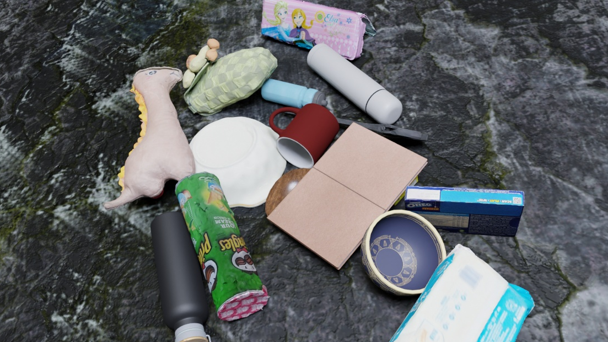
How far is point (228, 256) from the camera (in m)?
0.692
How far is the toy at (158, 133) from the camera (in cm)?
85.0
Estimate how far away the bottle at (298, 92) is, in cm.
92.2
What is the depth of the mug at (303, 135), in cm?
83.2
